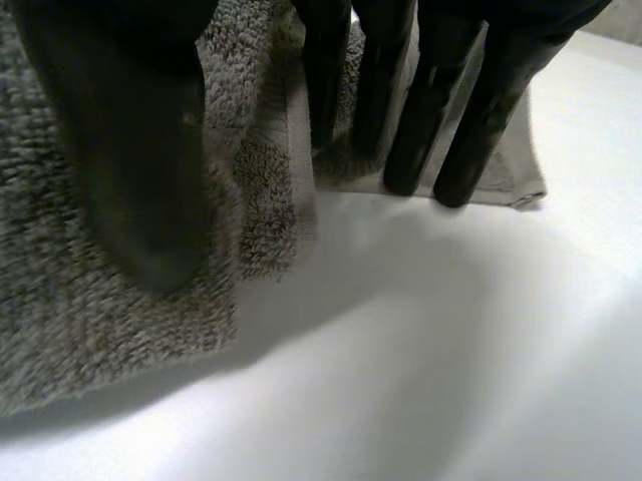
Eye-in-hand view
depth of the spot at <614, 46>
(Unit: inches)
It's 21in away.

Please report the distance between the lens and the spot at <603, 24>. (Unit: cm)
Around 58cm.

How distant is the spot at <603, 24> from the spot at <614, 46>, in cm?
Straight line: 8cm.

